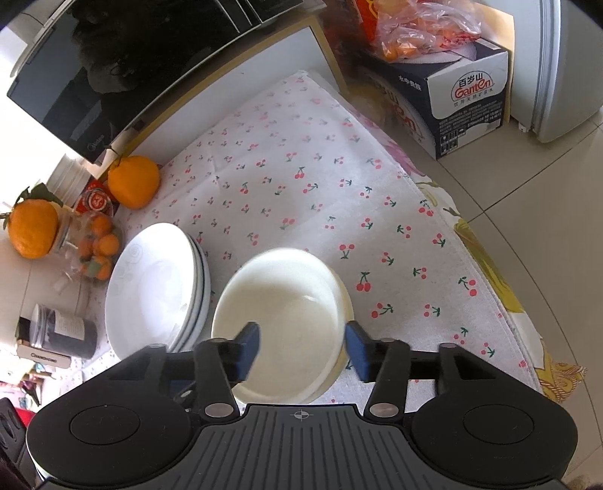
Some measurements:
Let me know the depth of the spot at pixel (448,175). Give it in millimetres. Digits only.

551

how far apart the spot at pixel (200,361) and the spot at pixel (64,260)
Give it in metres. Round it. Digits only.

0.44

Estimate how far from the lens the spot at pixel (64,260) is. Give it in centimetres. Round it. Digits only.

33

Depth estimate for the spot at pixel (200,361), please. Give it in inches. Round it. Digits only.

3

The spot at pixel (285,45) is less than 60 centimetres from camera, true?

Yep.

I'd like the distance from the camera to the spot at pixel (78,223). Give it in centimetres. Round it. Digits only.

34

